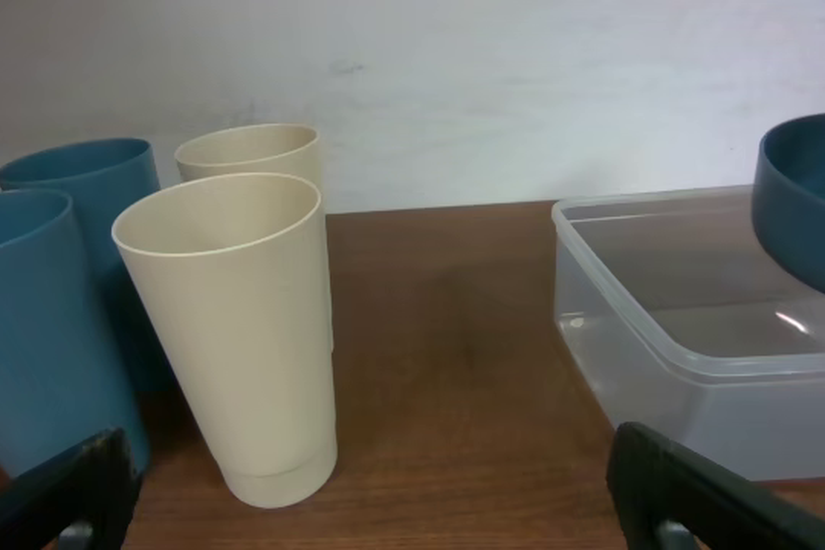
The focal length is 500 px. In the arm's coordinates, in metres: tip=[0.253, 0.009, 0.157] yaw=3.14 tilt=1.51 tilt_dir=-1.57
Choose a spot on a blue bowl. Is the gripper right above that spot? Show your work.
Blue bowl: pixel (805, 208)
Where the gripper would land: below the picture
Gap right in the picture ≈ 0.203 m
Gap up in the picture ≈ 0.152 m
Picture right, in the arm's axes = (cos(yaw), sin(yaw)) = (cos(3.14), sin(3.14)) = (-1.000, 0.002)
Picture up, in the arm's axes = (-sin(yaw), cos(yaw)) = (-0.002, -1.000)
Move = gap right × picture right + gap up × picture up = 0.203 × (-1.000, 0.002) + 0.152 × (-0.002, -1.000) = (-0.203, -0.152) m
Target = tip + move = (0.253, 0.009) + (-0.203, -0.152) = (0.050, -0.143) m
Length of the move = √((-0.203)² + (-0.152)²) = 0.254 m
Lined up (within 0.02 m)? 0.254 ≥ 0.02, so no
